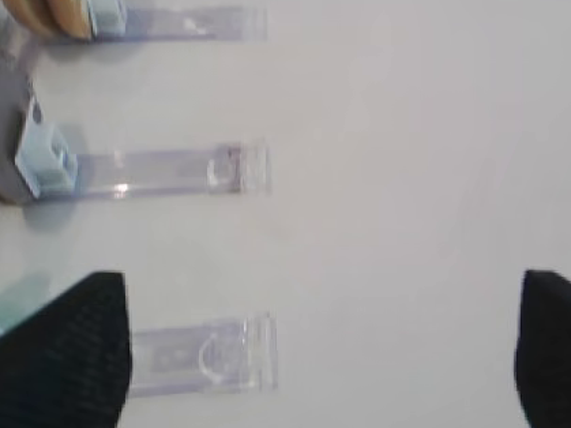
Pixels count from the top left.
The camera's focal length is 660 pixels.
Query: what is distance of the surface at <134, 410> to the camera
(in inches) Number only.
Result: 13.3
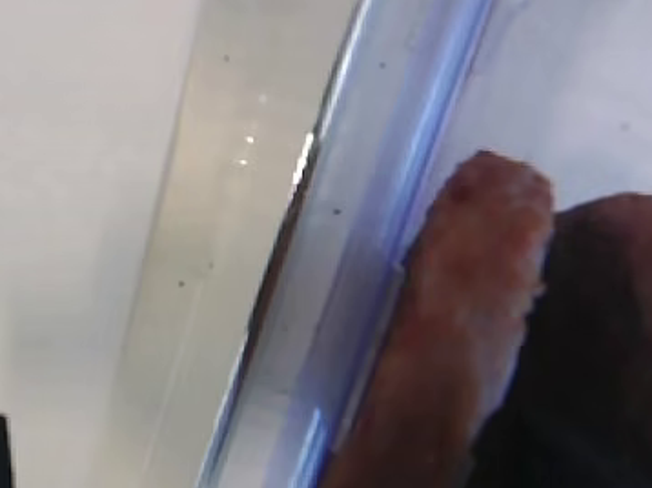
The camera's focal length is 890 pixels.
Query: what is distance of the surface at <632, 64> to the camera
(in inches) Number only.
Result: 7.8
